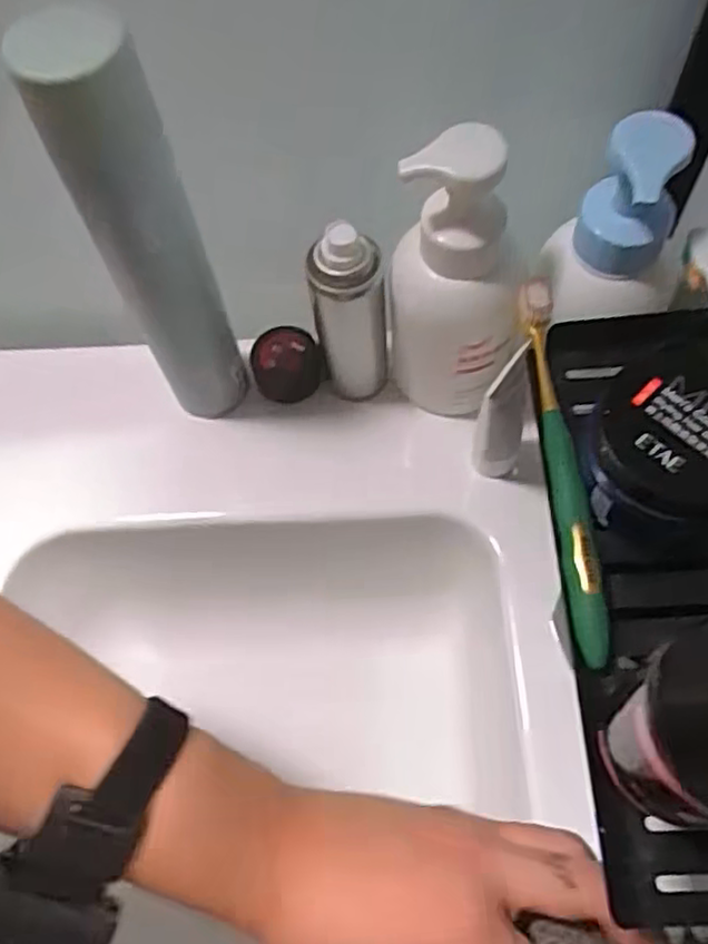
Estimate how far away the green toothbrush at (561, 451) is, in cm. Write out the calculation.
Edge pixels: (528, 283), (598, 671)
Real size parallel to the image plane ≈ 17.7 cm
Size in pixels = √((598 − 528)² + (671 − 283)²) = 394 px
Focal length ≈ 750 px
Depth = focal length × real size / size in pixels = 750 × 17.7 / 394 = 33.7 cm
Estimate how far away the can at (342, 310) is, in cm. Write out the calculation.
Edge pixels: (338, 220), (362, 400)
Real size parallel to the image plane ≈ 11.1 cm
Size in pixels = √((362 − 338)² + (400 − 220)²) = 182 px
Depth = focal length × real size / size in pixels = 750 × 11.1 / 182 = 45.7 cm
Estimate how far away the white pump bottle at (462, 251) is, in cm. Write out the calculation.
Edge pixels: (454, 125), (454, 417)
Real size parallel to the image plane ≈ 16.7 cm
Size in pixels = 417 − 125 = 292 px
Depth = focal length × real size / size in pixels = 750 × 16.7 / 292 = 42.9 cm
